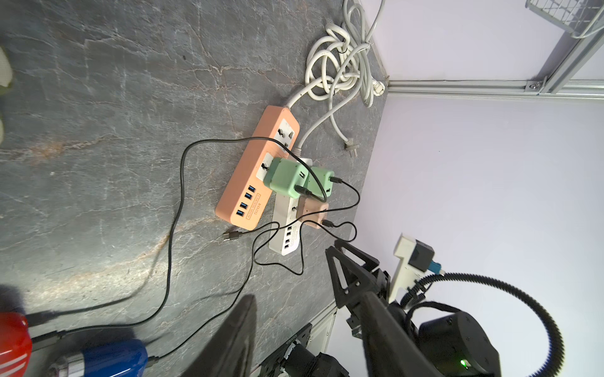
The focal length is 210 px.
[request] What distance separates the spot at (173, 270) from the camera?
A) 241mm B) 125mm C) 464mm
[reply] A)
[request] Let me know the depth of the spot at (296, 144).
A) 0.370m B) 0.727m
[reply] A)
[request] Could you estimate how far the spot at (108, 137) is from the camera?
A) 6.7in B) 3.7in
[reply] A)
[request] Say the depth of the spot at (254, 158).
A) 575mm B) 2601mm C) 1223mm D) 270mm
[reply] D)
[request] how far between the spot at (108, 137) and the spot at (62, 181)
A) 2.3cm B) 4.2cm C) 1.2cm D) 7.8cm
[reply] B)
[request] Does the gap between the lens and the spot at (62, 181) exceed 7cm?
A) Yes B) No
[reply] A)
